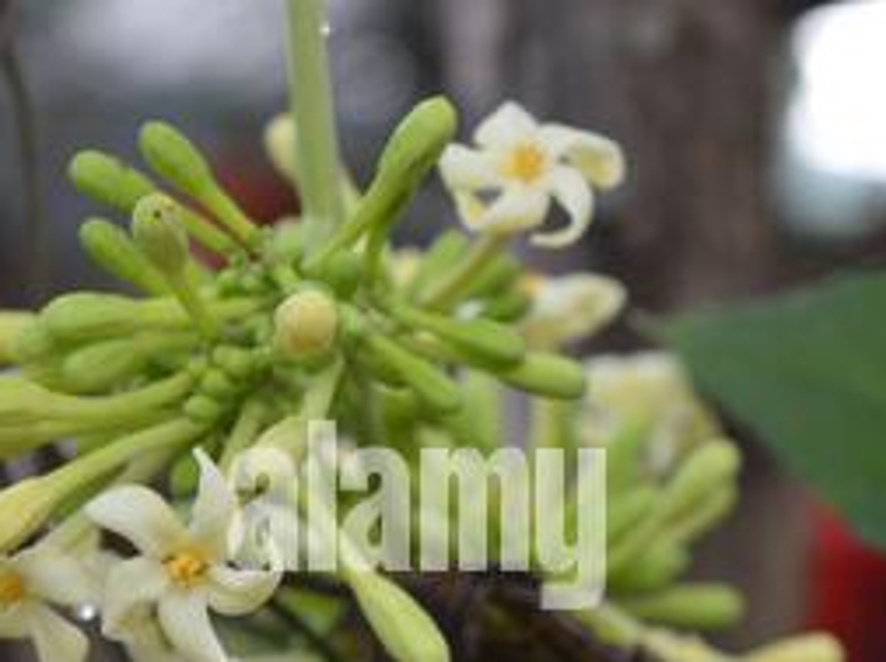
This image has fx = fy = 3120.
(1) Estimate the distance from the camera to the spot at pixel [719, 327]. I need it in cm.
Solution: 61.9
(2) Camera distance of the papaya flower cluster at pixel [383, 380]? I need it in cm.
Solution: 49.1
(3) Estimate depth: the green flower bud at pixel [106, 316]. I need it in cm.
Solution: 47.9
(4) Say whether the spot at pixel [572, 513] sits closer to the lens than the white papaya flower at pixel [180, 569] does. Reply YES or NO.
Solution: NO.
